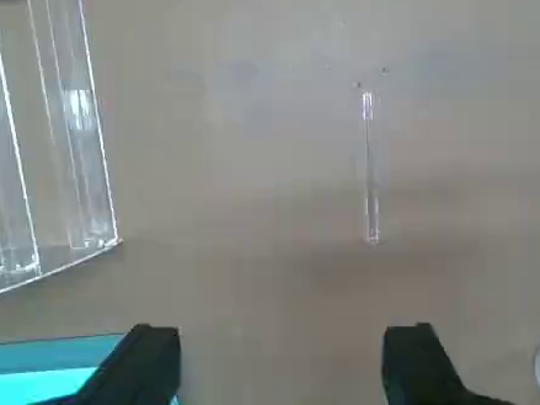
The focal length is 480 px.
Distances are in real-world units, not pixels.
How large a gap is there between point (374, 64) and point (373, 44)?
2.2 centimetres

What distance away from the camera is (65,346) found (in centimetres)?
62.7

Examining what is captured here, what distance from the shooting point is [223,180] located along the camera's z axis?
0.57m

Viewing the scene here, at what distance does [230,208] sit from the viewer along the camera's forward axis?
1.900 ft

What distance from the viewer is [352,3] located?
51.2cm

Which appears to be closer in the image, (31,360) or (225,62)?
(225,62)

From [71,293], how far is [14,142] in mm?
200

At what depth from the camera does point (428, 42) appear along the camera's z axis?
0.51m

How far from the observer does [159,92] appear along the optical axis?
1.851 feet

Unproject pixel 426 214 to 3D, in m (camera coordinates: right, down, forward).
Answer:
(0.184, 0.014, 0.546)

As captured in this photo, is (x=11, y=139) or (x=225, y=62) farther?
(x=11, y=139)

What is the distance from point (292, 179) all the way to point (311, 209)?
0.04 m

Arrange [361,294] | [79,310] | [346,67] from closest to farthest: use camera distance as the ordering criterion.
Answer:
1. [346,67]
2. [361,294]
3. [79,310]

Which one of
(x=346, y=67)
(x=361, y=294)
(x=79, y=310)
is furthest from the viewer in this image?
(x=79, y=310)

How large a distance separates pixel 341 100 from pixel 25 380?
0.55 m

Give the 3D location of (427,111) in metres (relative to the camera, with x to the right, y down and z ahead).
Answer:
(0.179, -0.104, 0.523)

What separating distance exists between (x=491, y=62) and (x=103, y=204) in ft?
1.59

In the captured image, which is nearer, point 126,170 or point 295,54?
point 295,54

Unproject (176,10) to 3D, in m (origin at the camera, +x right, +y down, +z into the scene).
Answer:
(-0.105, -0.218, 0.542)

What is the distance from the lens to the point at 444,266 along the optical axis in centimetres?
55.6

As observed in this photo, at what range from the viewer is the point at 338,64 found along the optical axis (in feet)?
1.73

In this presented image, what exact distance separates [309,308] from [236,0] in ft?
1.22

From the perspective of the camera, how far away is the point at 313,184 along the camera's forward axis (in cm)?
55.9
